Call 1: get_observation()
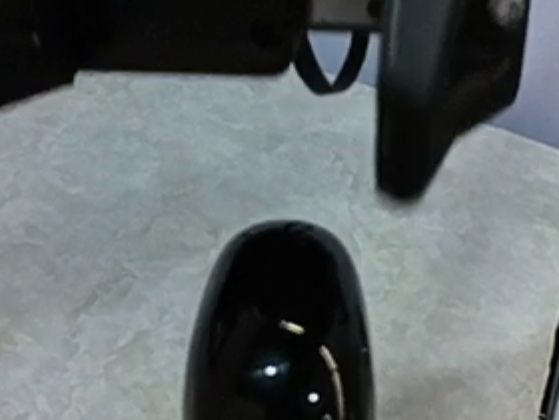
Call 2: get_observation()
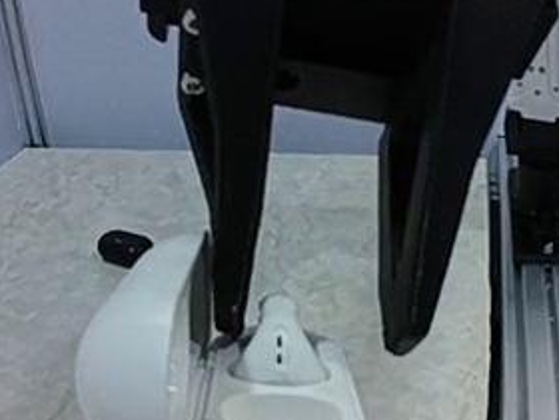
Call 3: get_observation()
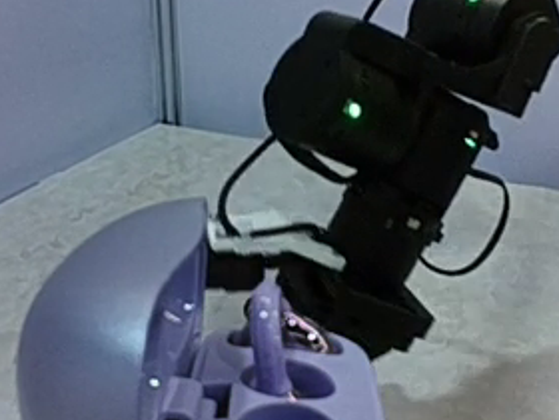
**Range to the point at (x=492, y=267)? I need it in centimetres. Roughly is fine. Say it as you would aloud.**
sixty-six centimetres

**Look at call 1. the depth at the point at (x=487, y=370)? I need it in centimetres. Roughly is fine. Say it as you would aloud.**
forty-seven centimetres

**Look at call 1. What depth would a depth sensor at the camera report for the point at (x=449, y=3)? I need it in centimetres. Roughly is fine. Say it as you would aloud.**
seven centimetres

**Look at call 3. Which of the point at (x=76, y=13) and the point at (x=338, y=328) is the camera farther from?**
the point at (x=76, y=13)

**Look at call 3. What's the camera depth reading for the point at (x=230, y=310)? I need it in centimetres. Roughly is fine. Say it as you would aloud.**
fifty-nine centimetres

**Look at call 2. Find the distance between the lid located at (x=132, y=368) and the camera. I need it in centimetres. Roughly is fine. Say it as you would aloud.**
eight centimetres

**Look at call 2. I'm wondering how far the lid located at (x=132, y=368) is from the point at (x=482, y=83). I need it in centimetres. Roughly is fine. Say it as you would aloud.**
eight centimetres

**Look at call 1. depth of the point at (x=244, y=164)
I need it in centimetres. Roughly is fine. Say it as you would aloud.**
sixty-six centimetres

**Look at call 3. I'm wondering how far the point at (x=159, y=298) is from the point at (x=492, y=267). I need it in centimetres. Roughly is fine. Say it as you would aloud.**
sixty-three centimetres

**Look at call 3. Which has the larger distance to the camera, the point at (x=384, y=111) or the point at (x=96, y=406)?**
the point at (x=384, y=111)

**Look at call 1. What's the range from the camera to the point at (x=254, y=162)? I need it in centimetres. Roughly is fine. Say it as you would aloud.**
sixty-seven centimetres

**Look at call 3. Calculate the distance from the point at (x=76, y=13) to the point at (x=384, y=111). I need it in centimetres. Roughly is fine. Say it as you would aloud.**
sixty-nine centimetres

